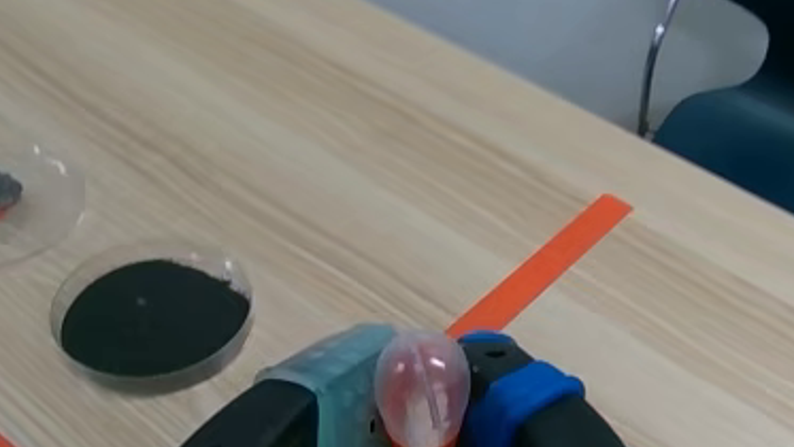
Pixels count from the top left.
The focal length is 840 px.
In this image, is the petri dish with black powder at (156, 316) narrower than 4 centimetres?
no
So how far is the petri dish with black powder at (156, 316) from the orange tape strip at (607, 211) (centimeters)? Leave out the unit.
25.0
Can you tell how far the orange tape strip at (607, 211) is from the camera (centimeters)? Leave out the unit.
48.4
